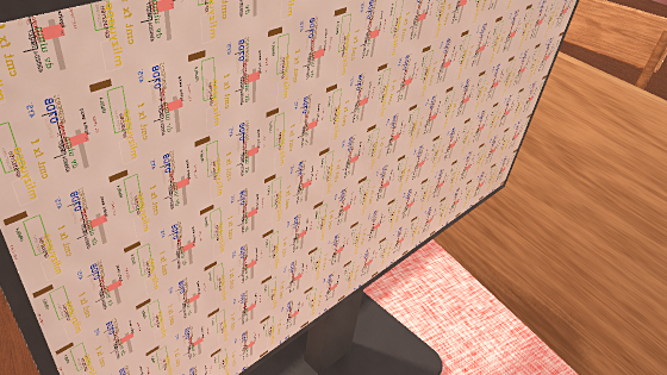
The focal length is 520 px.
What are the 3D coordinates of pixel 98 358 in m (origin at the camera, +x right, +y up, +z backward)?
(-0.144, -0.105, -0.304)

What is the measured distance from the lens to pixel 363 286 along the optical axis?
0.551m

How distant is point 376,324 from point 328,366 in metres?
0.094

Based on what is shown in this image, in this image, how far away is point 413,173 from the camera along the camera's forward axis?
1.621ft

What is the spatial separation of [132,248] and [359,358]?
0.428 m

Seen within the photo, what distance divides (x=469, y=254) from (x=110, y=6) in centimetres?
115.6

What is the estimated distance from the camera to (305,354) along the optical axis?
62.2 cm

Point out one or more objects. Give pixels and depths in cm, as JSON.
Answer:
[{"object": "monitor", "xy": [247, 156], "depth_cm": 31.0}]

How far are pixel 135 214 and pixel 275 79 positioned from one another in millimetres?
109

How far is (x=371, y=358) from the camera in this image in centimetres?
64.5

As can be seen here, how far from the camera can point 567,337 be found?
3.591 feet

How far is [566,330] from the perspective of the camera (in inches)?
42.98

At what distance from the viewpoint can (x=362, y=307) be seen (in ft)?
2.312

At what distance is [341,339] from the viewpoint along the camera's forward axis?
0.612 meters

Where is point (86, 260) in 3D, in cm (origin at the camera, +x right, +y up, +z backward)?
(-12.9, -3.8, -25.9)
